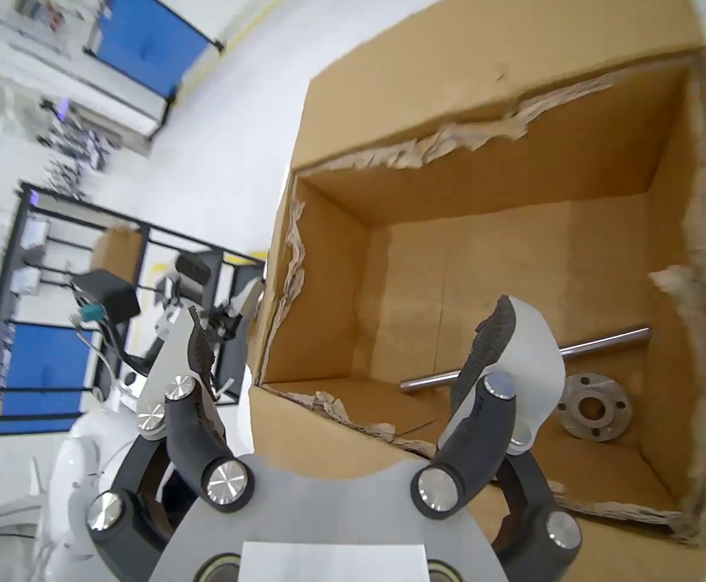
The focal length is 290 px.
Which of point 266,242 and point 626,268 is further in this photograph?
point 266,242

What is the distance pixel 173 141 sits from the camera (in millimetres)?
3151

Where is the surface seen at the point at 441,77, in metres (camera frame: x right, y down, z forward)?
(0.066, -0.160, 0.203)

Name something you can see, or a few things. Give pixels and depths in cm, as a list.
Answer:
- box [511, 194]: 27.5 cm

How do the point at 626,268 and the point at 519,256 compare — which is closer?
the point at 626,268

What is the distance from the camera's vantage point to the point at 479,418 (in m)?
0.071

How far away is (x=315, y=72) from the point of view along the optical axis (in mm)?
1726

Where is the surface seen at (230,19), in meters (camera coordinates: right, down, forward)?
(-1.208, -2.678, 2.515)

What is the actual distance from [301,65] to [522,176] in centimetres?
221.0

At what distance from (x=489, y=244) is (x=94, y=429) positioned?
1.523 feet

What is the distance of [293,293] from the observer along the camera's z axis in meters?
0.293

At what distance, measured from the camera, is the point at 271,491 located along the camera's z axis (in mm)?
56

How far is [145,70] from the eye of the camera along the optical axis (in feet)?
10.025

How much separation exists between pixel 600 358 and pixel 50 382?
402.8 centimetres

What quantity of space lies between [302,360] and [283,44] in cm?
265.1

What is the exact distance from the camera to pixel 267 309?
287mm

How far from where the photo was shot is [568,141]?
193mm

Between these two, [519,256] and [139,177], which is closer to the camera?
[519,256]
